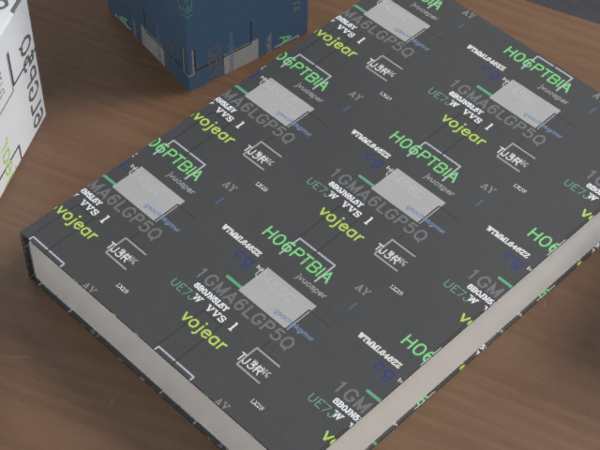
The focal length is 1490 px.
- depth from camera for pixel (185, 188)
- roughly 624 mm
- How far does pixel (465, 81) lie from the point of view of this shot?
- roughly 667 mm
- How far are pixel (369, 305) and pixel (294, 242) from each other?
- roughly 43 mm
- Would pixel (309, 161) be more than 300 mm from the camera in this shot?
- yes
- how far is it pixel (361, 173) to pixel (185, 188)
- roughly 75 mm
